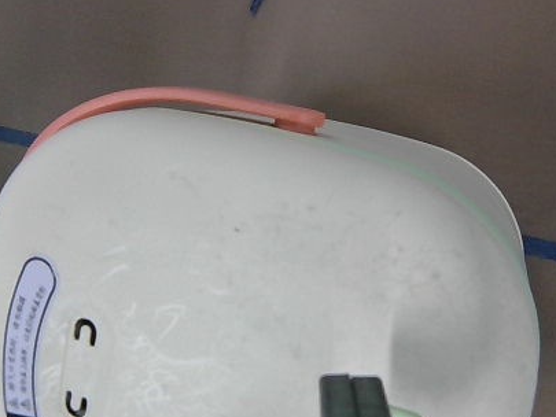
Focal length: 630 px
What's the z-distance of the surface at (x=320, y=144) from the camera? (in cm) Around 19.1 cm.
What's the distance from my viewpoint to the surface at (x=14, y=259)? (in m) Around 0.210 m.
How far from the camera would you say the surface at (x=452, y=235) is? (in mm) Around 168 mm.
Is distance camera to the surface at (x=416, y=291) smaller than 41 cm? Yes.
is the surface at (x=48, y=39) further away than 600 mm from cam No.
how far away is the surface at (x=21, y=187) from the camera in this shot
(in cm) Around 20.9 cm.
